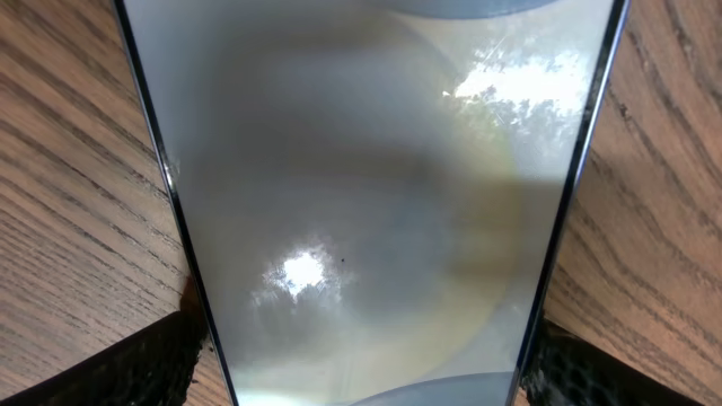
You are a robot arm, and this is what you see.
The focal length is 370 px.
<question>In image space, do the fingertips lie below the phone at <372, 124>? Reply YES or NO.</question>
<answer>YES.</answer>
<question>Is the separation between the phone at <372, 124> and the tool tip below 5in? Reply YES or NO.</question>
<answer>YES.</answer>
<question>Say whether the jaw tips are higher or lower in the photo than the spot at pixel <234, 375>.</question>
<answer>Higher.</answer>
